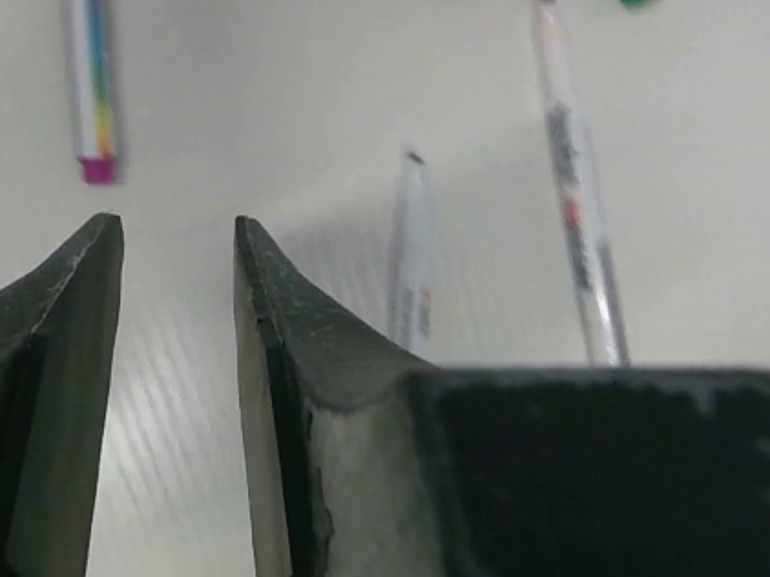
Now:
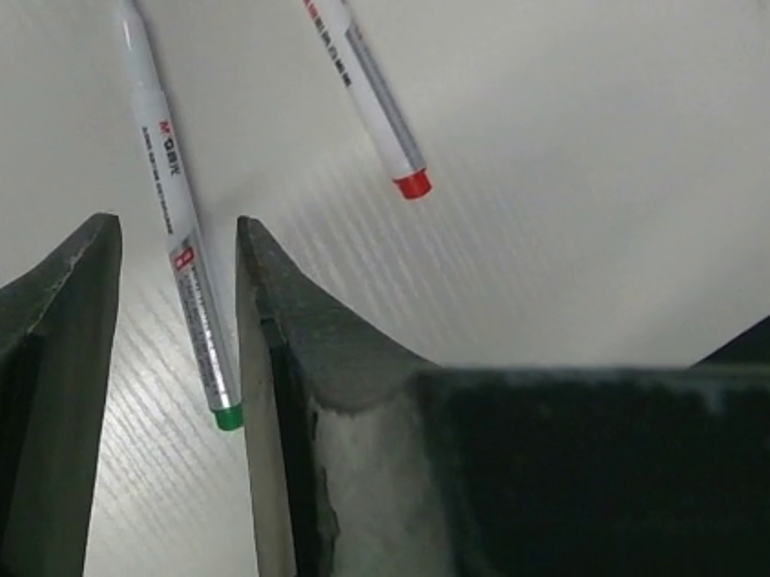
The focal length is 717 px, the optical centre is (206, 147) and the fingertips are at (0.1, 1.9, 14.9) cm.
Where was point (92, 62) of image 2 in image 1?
[372, 218]
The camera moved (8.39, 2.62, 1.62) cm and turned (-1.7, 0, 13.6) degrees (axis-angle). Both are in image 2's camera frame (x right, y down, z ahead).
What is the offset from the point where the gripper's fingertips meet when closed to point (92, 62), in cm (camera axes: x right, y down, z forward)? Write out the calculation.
Match in image 1: (372, 218)
Lens distortion: small
Without the rotation = (372, 218) rotated by (1.7, 0, -13.6) degrees = (381, 156)
Disparity in x = 381 − 92 = 289 px
Pixels from centre = 381 − 206 = 175 px
Depth = (focal length × move right − pixels from centre × move ahead) ÷ disparity = (717 × 8.39 − 175 × 1.62) ÷ 289 = (6015.63 − 283.5) ÷ 289 = 5732.13 ÷ 289 = 19.8 cm
Right of the camera = (x − centre x) × depth ÷ focal length = (92 − 206) × 19.8 ÷ 717 = -3.1 cm
Down from the camera = (y − centre y) × depth ÷ focal length = (62 − 147) × 19.8 ÷ 717 = -2.3 cm
Offset = (right, down, depth) − fingertips = (-3.1, -2.3, 19.8) − (0.1, 1.9, 14.9) = (-3.2, -4.2, 4.9) cm
Would the fingertips close on that exact spot? no
